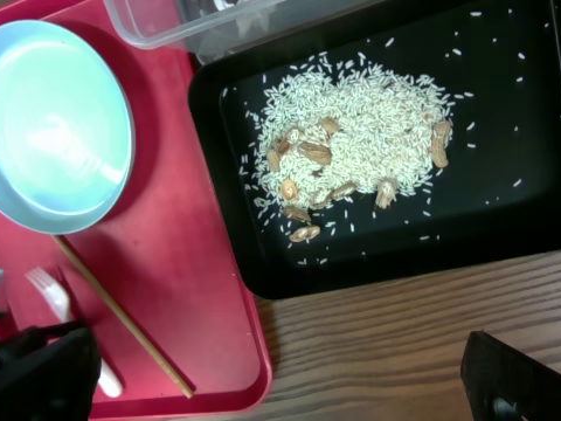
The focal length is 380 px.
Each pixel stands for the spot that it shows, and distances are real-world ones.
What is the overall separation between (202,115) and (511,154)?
0.234m

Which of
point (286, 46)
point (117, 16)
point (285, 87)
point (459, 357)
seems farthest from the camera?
point (459, 357)

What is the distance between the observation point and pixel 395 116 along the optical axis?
11.31 inches

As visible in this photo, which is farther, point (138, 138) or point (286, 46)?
point (138, 138)

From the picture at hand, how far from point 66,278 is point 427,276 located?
35.0cm

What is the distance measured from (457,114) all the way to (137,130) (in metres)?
0.264

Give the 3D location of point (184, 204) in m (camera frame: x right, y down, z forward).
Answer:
(-0.087, -0.006, 0.342)

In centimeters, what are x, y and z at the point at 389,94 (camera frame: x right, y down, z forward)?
(8.3, -8.8, 28.5)

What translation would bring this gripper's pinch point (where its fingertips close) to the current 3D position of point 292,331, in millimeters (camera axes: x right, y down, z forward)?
(12, 77, 254)

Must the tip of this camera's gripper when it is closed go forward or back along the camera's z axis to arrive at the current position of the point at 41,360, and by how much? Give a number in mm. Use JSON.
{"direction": "back", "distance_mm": 21}

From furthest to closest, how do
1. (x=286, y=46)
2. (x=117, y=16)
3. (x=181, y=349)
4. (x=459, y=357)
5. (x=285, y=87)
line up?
(x=181, y=349)
(x=459, y=357)
(x=285, y=87)
(x=286, y=46)
(x=117, y=16)

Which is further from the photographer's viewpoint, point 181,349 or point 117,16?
point 181,349

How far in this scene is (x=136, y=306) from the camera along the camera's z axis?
37.6cm

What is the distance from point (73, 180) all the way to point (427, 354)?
359mm

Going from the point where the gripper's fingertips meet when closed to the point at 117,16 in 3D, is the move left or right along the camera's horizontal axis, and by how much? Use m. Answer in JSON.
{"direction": "left", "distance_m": 0.092}

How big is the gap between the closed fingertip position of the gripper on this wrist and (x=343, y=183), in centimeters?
22.4

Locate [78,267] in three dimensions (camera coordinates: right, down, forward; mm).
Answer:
(-200, 56, 375)

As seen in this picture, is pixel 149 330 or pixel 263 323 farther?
pixel 149 330

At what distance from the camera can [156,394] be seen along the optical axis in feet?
1.299

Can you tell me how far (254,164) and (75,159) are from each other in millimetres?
172

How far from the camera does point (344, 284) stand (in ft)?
0.976

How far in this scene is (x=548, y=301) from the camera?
0.298 m

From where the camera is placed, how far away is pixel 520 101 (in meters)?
0.270

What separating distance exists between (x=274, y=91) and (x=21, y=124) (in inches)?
9.64

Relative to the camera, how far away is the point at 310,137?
303mm

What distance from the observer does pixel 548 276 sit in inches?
11.57

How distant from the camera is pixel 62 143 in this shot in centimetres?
35.0
